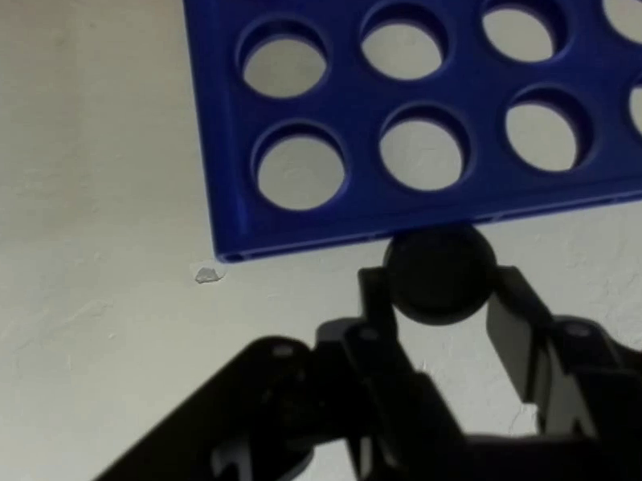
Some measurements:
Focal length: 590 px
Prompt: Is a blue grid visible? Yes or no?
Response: yes

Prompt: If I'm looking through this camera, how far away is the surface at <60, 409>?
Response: 0.317 m

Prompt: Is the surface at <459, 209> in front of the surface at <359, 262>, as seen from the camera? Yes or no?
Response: yes

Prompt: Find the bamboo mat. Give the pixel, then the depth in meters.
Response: I don't see the bamboo mat anywhere in the frame.

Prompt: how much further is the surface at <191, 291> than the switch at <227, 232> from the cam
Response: I can't find the switch in this picture.

